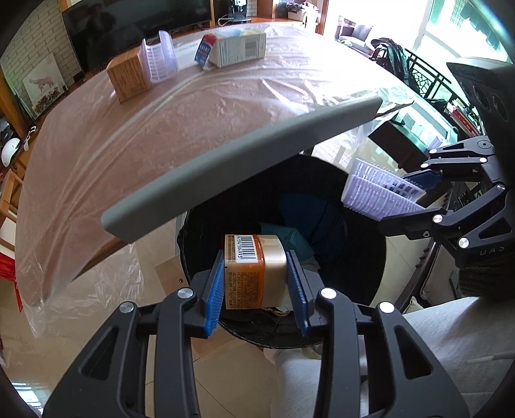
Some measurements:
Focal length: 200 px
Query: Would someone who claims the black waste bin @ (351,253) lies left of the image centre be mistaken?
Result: Yes.
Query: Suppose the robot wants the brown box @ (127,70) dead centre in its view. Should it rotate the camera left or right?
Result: Left.
